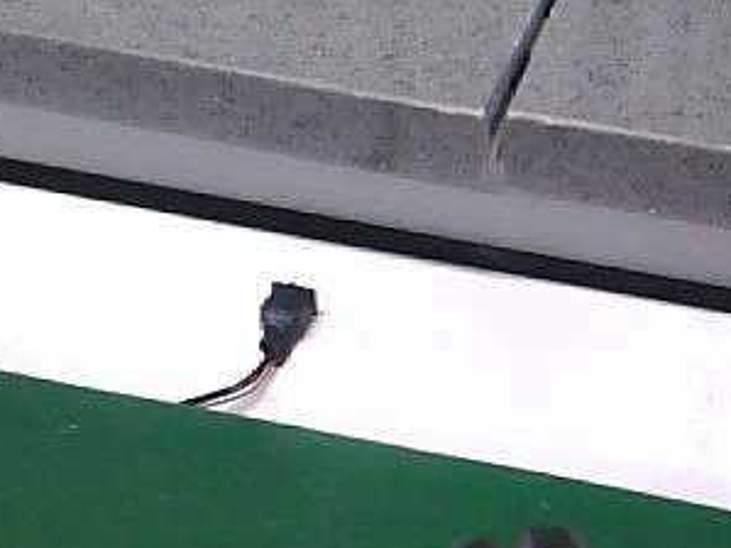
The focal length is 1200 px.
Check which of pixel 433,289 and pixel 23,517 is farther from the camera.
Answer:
pixel 433,289
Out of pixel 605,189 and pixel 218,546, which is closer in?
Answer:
pixel 218,546
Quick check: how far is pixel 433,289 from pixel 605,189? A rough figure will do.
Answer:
approx. 10 cm
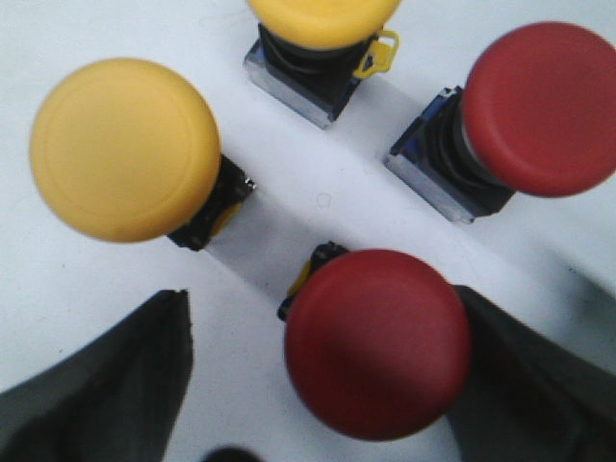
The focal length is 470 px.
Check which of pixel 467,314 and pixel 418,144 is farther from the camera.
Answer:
pixel 418,144
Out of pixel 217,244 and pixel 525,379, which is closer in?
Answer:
pixel 525,379
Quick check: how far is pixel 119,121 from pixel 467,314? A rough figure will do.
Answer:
approx. 8 cm
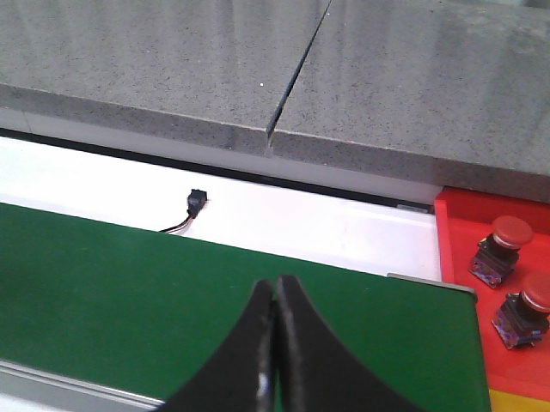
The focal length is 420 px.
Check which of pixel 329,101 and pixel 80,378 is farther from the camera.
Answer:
pixel 329,101
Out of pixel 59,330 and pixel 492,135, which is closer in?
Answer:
pixel 59,330
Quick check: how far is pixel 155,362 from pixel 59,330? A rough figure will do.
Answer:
approx. 8 cm
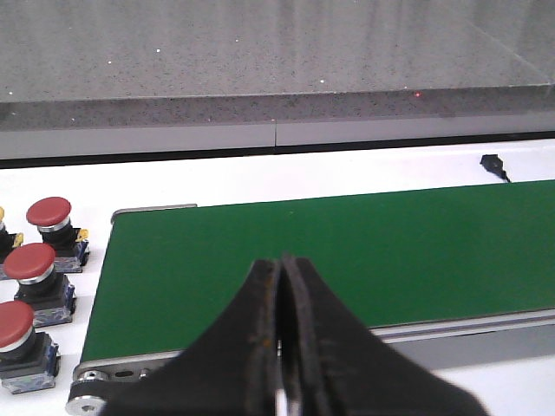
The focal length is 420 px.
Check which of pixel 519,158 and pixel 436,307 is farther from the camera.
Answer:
pixel 519,158
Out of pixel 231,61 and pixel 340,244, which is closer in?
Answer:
pixel 340,244
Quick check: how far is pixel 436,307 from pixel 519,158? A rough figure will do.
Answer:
approx. 37 cm
